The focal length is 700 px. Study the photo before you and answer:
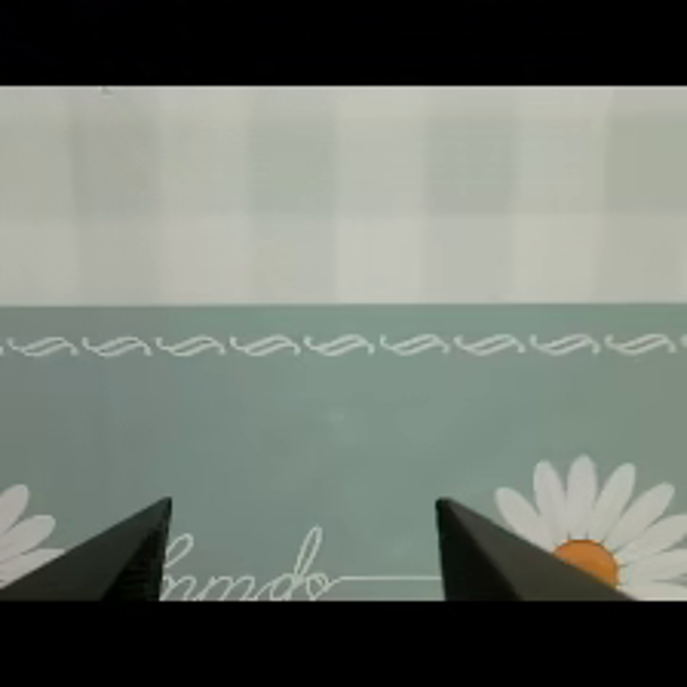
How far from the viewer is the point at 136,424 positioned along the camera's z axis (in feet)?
1.161

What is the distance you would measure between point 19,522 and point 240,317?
15.7 cm

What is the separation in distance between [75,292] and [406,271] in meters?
0.161

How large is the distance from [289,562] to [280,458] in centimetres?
5.6

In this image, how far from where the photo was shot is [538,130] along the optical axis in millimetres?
325

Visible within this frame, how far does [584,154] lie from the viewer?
0.327 meters

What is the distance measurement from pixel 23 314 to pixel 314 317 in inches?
5.61

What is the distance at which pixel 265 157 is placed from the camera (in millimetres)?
328

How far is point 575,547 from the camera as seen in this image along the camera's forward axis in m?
0.362

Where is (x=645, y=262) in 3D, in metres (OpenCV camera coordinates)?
(0.166, -0.057, 0.337)

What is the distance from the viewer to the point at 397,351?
13.63 inches

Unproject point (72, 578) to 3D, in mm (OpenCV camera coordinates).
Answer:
(-45, 39, 140)

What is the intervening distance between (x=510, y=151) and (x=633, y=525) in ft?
0.651

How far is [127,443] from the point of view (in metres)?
0.356

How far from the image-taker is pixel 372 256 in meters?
0.337

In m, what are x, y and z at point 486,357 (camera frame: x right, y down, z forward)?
(0.093, -0.012, 0.347)

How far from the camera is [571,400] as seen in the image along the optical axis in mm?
351

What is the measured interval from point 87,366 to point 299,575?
0.499ft
